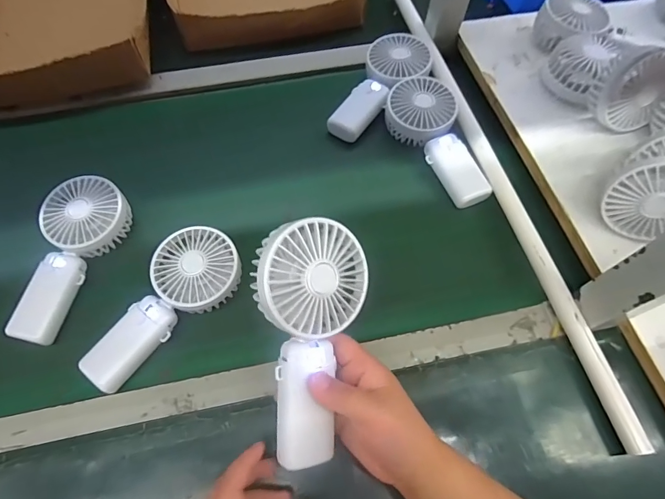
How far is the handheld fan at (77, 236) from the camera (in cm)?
43.4
